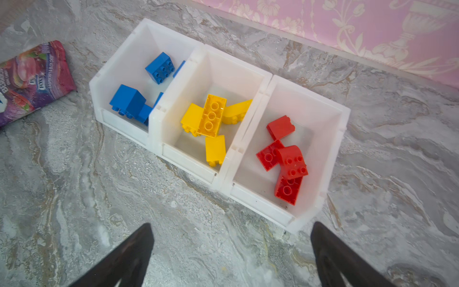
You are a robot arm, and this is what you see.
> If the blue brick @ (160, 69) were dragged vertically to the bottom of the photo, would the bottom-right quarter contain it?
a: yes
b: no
b
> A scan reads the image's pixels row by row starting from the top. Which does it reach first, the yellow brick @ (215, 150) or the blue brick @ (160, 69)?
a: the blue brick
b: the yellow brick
a
